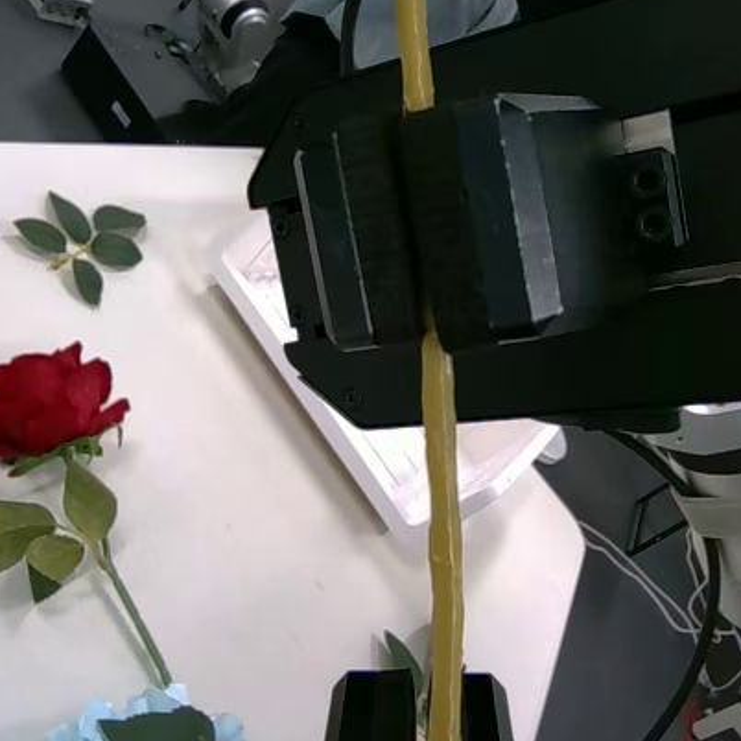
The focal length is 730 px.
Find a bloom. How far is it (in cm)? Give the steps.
Pixel: (35, 402)
Opposite edges: (41, 355), (61, 445)
Size in pixels = √((61 - 41)² + (445 - 355)²) = 92 px
Real size ≈ 5.9 cm
Depth = focal length · real size / size in pixels = 730 · 5.9 / 92 = 46.8 cm
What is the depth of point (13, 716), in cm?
37.4
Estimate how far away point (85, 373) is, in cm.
46.8
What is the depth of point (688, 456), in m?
0.307
